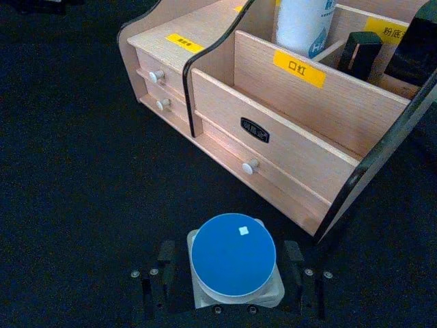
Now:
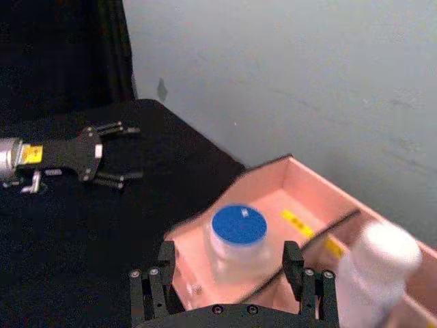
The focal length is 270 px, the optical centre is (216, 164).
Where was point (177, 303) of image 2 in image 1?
[149, 114]
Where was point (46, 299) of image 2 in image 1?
[18, 134]
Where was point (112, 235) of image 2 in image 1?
[72, 81]
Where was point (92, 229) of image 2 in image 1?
[49, 80]
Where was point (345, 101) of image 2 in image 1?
out of view
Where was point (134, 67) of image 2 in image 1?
out of view
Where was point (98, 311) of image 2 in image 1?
[73, 132]
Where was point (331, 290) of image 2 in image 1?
on the gripper
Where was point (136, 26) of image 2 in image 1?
out of view
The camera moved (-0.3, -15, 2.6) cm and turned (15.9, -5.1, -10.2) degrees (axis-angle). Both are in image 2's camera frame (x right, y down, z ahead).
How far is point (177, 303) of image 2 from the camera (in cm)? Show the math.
In image 1: (149, 114)
Lens distortion: small
Corrected for the turn = (149, 114) rotated by (-15.9, 5.1, 10.2) degrees = (178, 181)
Shift in y = 181 − 303 = -122 px
Pixels from centre = 181 − 164 = 17 px
Depth = (focal length × move down − pixels from centre × move ahead) ÷ shift = (270 × (-15) − 17 × 2.6) ÷ (-122) = (-4050 − 44.2) ÷ (-122) = -4094.2 ÷ (-122) = 33.6 cm
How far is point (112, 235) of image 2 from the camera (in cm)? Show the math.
In image 1: (72, 81)
Lens distortion: small
Corrected for the turn = (72, 81) rotated by (-15.9, 5.1, 10.2) degrees = (117, 140)
Shift in y = 140 − 235 = -95 px
Pixels from centre = 140 − 164 = -24 px
Depth = (focal length × move down − pixels from centre × move ahead) ÷ shift = (270 × (-15) − (-24) × 2.6) ÷ (-95) = (-4050 − (-62.4)) ÷ (-95) = -3987.6 ÷ (-95) = 42.0 cm
